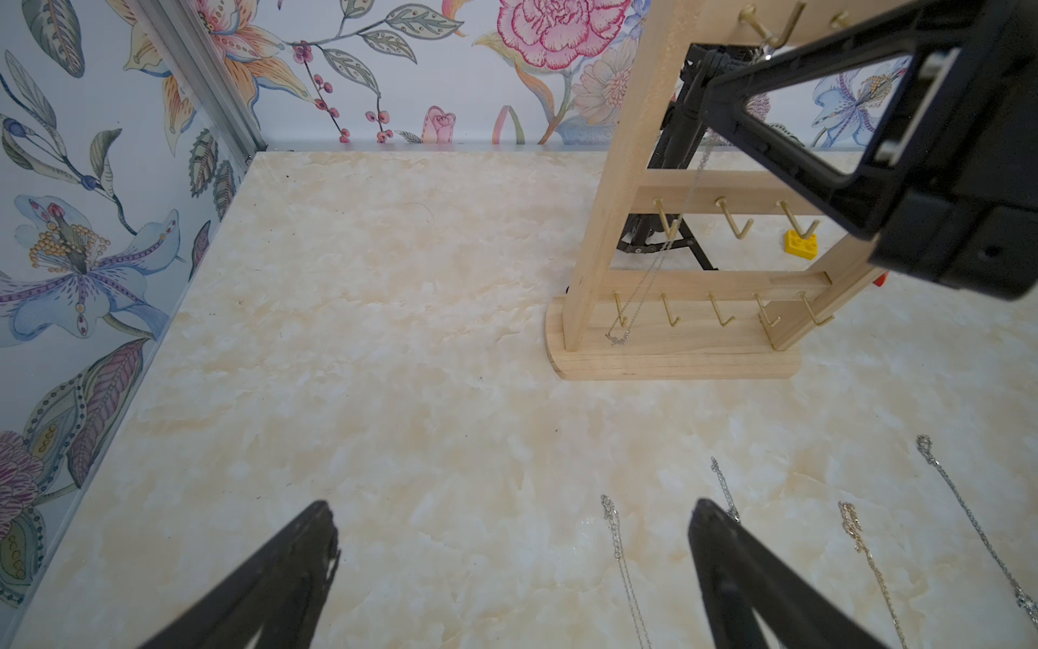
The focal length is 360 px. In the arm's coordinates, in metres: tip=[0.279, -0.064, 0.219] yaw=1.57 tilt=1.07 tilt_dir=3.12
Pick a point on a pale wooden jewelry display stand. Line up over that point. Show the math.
Pale wooden jewelry display stand: pixel (697, 348)
Going straight down, the gripper lands at: (501, 562)
Offset right in the image ≈ 0.189 m
Offset up in the image ≈ 0.166 m
Image right, in the arm's axes = (cos(yaw), sin(yaw)) = (cos(1.57), sin(1.57)) = (0.001, 1.000)
Image up, in the arm's axes = (-sin(yaw), cos(yaw)) = (-1.000, 0.001)
Move = offset right · image right + offset up · image up = 0.189 · (0.001, 1.000) + 0.166 · (-1.000, 0.001) = (-0.166, 0.189) m
New position = tip + move = (0.279, -0.064) + (-0.166, 0.189) = (0.113, 0.125) m
Distance to move = √((-0.166)² + 0.189²) = 0.252 m
Lined up to begin with (within 0.02 m)? 0.252 ≥ 0.02, so no
